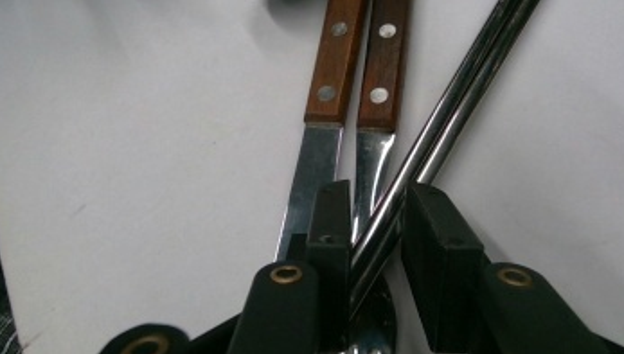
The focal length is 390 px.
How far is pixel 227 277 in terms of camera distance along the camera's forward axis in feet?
0.406

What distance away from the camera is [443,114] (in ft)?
0.417

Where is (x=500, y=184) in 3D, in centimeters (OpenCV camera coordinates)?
(5.8, 0.2, 11.6)

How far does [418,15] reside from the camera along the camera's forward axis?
0.486 feet

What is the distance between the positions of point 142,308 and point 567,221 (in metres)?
0.131

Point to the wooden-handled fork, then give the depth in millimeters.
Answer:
(371, 191), 102 millimeters

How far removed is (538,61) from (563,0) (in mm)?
29

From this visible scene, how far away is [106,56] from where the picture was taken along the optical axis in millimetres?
177

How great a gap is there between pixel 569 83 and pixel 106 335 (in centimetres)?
16.9

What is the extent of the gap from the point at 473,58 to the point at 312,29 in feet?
0.208

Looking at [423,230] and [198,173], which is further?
[198,173]

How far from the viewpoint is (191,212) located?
136 millimetres

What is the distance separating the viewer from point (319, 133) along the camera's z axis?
0.426 ft

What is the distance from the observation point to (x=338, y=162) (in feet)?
0.420

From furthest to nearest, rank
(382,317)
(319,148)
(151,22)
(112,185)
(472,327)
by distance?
(151,22) → (112,185) → (319,148) → (382,317) → (472,327)

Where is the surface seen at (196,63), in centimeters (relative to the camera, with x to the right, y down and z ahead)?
(-4.7, -4.6, 16.3)

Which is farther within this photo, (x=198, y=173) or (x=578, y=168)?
(x=198, y=173)

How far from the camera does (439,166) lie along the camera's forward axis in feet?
0.395
